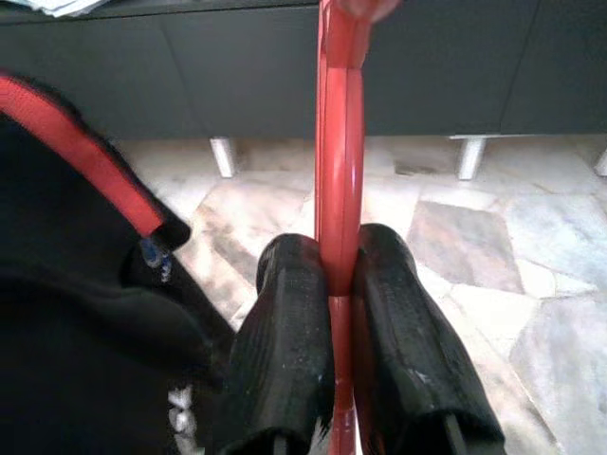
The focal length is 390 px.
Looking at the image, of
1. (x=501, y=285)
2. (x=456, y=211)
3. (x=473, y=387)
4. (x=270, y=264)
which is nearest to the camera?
(x=473, y=387)

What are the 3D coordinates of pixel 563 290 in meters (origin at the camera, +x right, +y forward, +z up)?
(0.577, 0.851, -0.150)

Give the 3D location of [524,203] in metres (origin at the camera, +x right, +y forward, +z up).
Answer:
(0.582, 1.020, 0.056)

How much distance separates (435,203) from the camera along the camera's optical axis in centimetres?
105.2

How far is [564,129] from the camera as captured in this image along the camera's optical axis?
0.866 meters

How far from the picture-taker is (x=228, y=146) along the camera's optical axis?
3.741ft

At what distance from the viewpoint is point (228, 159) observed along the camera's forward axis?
1166 mm

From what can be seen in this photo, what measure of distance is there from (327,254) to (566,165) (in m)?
1.266

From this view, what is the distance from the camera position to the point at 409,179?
1.121 m

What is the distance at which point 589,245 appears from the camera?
916 millimetres

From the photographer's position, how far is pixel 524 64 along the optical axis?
76.8 centimetres

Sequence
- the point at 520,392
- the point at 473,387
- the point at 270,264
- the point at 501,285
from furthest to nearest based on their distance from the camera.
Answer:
the point at 501,285, the point at 520,392, the point at 270,264, the point at 473,387

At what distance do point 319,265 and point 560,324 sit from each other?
921 millimetres

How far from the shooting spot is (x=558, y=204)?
1006 millimetres

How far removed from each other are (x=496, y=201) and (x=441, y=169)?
0.183 meters

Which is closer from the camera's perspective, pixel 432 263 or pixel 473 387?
pixel 473 387

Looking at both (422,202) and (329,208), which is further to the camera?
(422,202)

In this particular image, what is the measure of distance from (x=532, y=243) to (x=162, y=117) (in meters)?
0.979

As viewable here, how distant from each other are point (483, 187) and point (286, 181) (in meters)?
0.571

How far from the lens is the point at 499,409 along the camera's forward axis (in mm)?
709

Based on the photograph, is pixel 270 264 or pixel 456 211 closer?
pixel 270 264

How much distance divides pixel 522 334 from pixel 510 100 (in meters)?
0.506

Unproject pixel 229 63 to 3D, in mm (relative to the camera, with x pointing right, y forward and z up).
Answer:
(-174, 838, 357)
